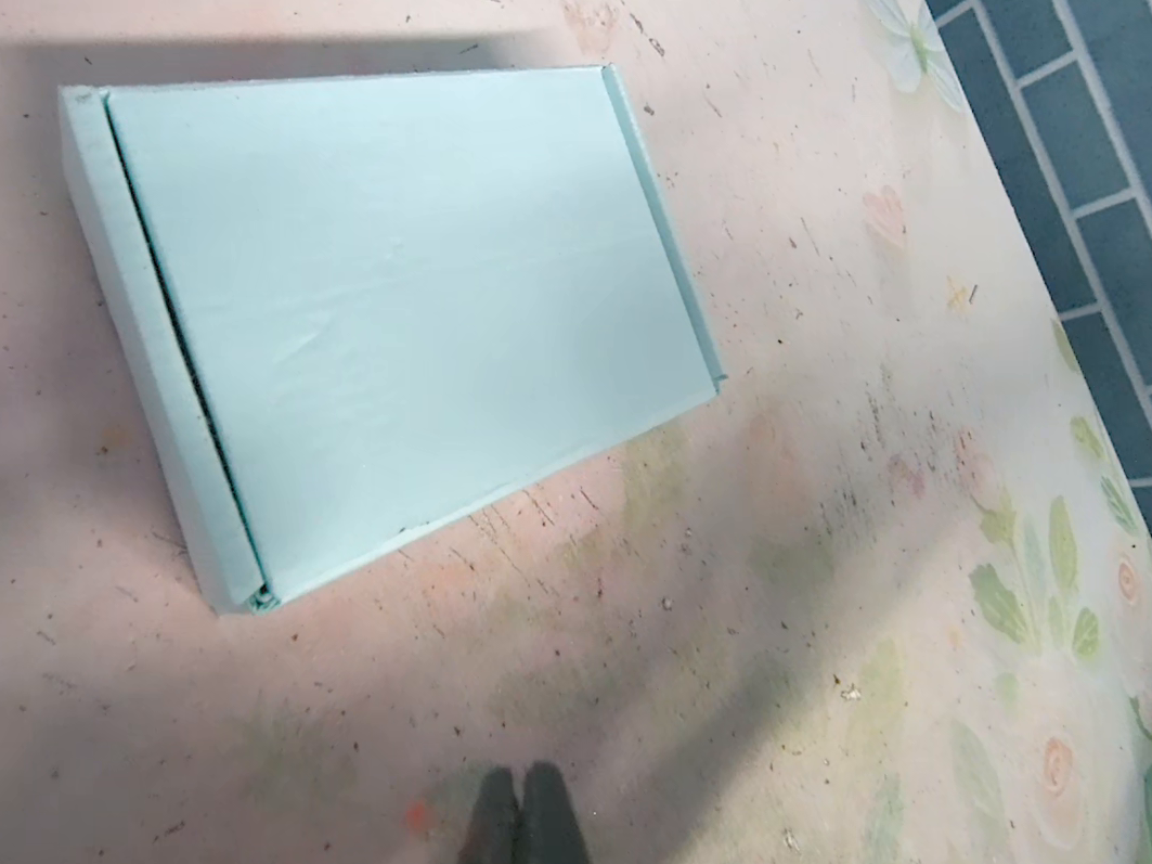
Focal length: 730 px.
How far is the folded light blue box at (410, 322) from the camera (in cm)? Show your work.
Real size ≈ 10.2 cm
Edge pixels: (330, 78), (472, 512)
Apparent size = √((472 - 330)² + (512 - 78)²) = 457 px
Depth = focal length × real size / apparent size = 730 × 10.2 / 457 = 16.3 cm
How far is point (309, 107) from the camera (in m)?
0.170
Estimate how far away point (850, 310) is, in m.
0.349
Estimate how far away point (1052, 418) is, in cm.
44.3
